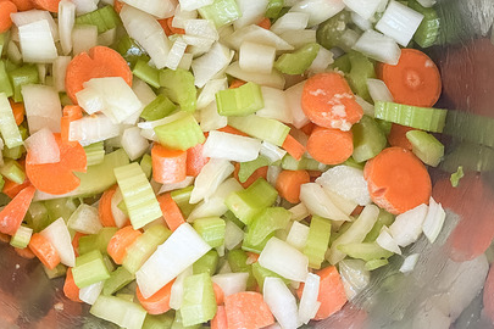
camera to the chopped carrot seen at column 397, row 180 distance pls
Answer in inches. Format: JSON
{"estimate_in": 14.4}
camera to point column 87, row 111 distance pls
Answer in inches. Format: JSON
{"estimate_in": 13.9}
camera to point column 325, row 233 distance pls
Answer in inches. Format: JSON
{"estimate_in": 14.3}
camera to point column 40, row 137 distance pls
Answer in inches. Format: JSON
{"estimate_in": 14.0}
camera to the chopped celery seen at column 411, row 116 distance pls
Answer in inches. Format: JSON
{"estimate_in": 14.3}
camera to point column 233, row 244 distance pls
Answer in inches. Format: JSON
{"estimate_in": 14.8}
